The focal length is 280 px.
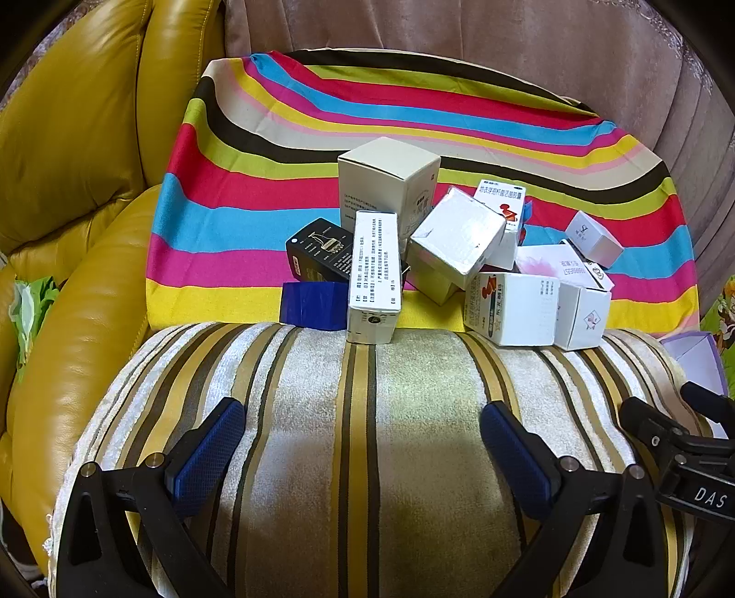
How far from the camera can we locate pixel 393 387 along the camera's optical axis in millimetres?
115

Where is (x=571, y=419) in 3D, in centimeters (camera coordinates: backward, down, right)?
(-9.4, 4.6, 9.3)

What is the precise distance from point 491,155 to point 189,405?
51.5 cm

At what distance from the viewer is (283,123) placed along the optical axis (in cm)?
36.9

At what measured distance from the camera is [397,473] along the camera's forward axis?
85 millimetres

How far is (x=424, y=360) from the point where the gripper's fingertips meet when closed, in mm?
33

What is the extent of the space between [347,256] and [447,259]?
0.070 meters

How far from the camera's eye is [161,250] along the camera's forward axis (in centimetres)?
21.8

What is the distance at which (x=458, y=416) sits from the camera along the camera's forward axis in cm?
10.2

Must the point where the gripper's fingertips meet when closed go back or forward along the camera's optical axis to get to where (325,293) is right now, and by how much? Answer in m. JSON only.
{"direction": "forward", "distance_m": 0.037}

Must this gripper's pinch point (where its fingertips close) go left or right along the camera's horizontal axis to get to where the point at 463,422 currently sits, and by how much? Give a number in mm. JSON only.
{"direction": "right", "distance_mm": 40}

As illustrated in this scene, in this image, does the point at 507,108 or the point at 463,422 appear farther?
the point at 507,108

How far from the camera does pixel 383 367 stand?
4.91 inches

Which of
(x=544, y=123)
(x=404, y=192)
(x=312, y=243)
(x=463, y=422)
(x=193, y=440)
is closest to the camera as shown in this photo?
(x=193, y=440)

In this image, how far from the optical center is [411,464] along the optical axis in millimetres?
87

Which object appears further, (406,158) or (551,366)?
(406,158)

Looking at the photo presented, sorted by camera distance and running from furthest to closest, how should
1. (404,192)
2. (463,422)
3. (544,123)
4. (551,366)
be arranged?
(544,123) > (404,192) > (551,366) > (463,422)

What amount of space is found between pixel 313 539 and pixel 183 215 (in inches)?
12.12

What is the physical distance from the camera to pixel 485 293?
0.530ft

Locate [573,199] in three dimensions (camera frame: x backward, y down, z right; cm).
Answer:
(-33.4, -18.9, 34.2)

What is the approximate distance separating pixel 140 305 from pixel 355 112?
50.3cm

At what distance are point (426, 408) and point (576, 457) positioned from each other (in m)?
0.070

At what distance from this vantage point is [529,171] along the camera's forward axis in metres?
0.367

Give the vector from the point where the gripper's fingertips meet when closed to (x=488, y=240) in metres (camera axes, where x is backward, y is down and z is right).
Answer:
(-0.009, -0.076, 0.069)

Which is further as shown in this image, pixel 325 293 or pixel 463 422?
pixel 325 293

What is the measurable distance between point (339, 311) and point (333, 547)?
12.7 cm

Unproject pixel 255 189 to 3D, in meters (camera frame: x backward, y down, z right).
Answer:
(-0.295, -0.151, -0.127)
